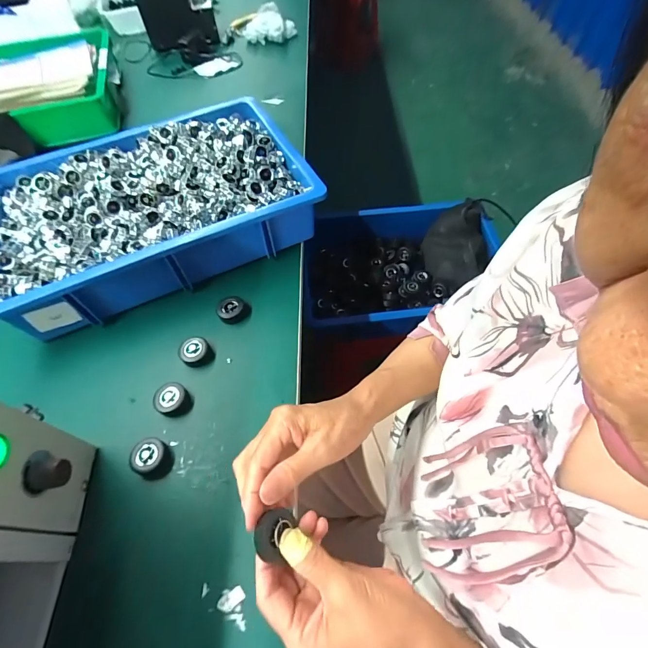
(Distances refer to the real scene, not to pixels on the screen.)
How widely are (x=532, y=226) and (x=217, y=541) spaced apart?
0.411 metres

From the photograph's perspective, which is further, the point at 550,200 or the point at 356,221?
the point at 356,221

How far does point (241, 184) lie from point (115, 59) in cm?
73.1

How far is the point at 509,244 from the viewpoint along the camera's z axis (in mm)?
321

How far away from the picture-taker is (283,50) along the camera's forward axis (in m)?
0.906

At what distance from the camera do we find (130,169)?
1.753 ft

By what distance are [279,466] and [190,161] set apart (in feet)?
1.413

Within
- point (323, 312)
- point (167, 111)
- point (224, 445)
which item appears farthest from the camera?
point (167, 111)

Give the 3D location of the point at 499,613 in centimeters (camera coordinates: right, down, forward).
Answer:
(12.5, 20.6, 25.7)

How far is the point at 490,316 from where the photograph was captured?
333 mm

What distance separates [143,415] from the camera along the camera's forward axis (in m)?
0.426

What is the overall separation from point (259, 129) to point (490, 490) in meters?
0.590

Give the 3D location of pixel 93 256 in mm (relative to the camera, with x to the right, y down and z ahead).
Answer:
(-290, -85, 456)

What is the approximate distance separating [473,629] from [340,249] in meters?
0.715

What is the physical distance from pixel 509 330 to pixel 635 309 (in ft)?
0.870

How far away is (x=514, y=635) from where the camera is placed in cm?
24.7

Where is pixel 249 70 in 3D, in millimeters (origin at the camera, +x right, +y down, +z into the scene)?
(-182, -618, 881)

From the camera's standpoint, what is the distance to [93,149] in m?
0.557

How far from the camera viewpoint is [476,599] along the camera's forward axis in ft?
0.922

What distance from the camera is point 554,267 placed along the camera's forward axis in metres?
0.274

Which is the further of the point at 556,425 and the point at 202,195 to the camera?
the point at 202,195

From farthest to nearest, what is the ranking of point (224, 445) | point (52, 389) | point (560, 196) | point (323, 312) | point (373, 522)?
1. point (323, 312)
2. point (373, 522)
3. point (52, 389)
4. point (224, 445)
5. point (560, 196)

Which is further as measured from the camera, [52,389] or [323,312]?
[323,312]
